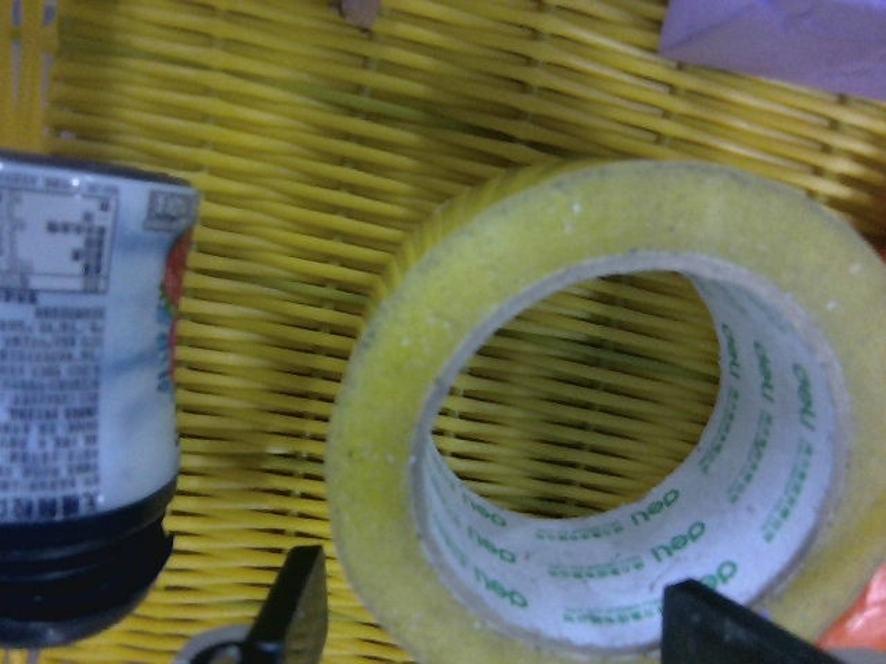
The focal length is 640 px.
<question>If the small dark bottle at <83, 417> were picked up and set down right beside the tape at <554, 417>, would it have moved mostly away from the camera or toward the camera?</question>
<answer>Away from the camera</answer>
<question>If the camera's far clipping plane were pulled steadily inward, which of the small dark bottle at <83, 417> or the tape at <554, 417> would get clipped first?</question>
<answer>The tape</answer>
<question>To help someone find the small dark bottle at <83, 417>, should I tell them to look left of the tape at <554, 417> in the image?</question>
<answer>Yes</answer>
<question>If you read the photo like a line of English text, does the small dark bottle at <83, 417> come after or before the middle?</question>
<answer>Before</answer>
